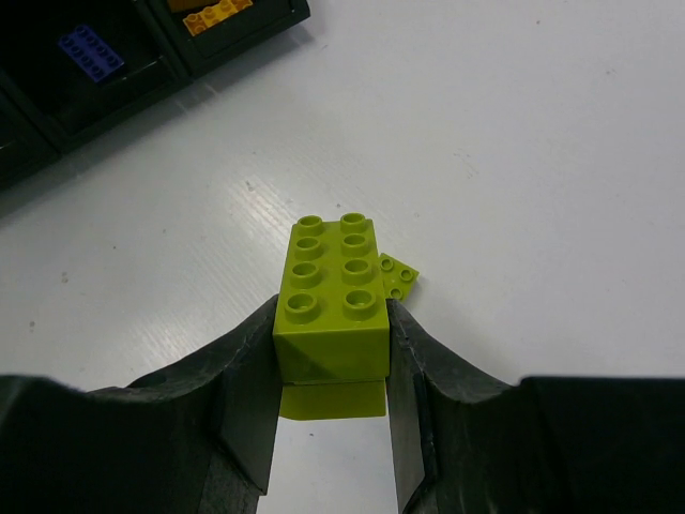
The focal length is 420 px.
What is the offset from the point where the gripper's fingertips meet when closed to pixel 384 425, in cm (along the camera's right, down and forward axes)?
(2.9, 10.0, 14.2)

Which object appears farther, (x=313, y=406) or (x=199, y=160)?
(x=199, y=160)

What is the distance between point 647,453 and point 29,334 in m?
0.390

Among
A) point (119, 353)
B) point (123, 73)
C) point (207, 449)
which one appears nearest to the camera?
point (207, 449)

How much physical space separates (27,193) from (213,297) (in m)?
0.190

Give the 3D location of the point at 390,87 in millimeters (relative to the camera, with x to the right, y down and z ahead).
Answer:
(36, -151, 378)

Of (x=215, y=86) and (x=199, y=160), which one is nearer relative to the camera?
(x=199, y=160)

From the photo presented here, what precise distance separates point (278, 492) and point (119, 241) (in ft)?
0.741

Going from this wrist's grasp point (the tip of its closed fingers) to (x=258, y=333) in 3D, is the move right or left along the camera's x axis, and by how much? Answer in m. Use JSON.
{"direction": "left", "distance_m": 0.018}

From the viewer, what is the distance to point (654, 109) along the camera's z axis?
0.368m

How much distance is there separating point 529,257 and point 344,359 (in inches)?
9.92

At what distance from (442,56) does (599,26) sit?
0.516 ft

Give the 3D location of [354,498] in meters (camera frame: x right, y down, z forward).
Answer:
(0.003, 0.162, 0.278)

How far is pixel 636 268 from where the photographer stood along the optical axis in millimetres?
324

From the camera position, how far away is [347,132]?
36.4 cm

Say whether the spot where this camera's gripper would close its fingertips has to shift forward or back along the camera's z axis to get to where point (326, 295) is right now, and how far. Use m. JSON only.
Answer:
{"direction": "back", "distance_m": 0.019}

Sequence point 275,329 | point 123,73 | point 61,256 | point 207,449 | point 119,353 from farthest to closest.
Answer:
point 123,73 > point 61,256 > point 119,353 > point 275,329 > point 207,449

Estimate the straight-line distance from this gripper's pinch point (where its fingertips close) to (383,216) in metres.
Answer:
0.199

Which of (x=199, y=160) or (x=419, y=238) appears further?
(x=199, y=160)

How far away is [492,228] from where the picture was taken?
33.6cm

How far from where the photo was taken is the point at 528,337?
1.014 ft

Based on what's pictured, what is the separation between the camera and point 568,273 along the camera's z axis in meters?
0.324

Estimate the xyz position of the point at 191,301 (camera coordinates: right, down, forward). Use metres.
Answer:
(-0.122, 0.036, 0.320)

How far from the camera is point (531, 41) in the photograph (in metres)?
0.393

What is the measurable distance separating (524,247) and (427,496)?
29.0 centimetres

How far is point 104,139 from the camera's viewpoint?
1.195ft

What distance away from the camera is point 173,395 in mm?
64
